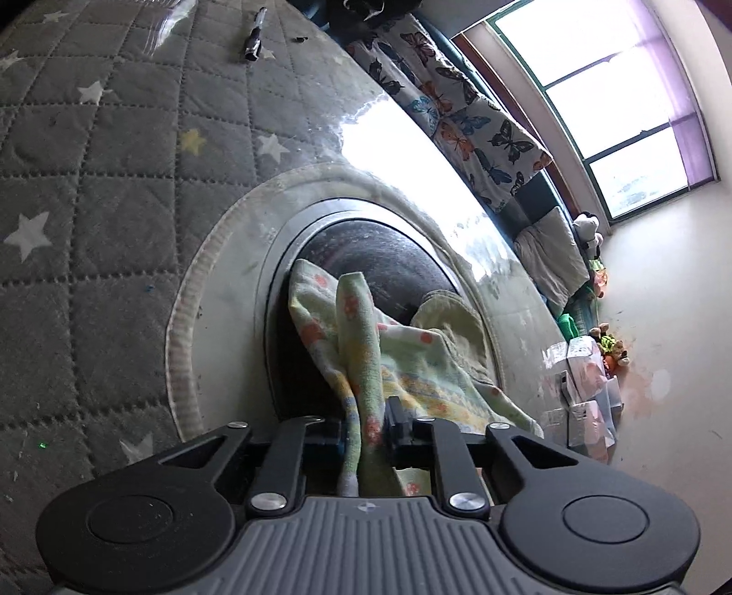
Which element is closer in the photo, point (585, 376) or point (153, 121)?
point (153, 121)

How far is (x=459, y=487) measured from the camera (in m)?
0.066

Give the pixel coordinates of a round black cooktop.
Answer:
(394, 266)

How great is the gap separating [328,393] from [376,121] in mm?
307

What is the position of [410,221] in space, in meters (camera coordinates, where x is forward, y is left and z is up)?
(0.305, -0.039, 0.093)

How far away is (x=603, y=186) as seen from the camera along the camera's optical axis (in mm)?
2226

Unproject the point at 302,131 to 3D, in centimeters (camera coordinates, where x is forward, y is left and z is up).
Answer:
(23.4, 5.1, 14.9)

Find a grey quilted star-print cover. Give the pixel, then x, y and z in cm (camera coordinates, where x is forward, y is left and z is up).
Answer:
(115,183), at (12.0, 12.2, 6.6)

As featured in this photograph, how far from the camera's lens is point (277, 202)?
7.68 inches

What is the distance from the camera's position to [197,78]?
0.561ft

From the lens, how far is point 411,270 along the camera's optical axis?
27.9 centimetres

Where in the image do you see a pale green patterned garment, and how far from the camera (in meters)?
[412,366], 0.196 meters

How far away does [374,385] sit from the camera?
0.141 m

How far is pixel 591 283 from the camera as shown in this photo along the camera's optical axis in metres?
2.034

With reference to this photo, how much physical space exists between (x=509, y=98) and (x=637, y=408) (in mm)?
2075

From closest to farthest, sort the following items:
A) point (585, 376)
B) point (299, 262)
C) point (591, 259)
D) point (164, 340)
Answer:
point (164, 340) → point (299, 262) → point (585, 376) → point (591, 259)

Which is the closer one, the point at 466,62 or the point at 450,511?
the point at 450,511

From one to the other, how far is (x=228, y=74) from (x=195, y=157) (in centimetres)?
10.4

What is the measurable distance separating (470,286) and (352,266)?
0.172 meters

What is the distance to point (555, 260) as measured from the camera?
1856mm
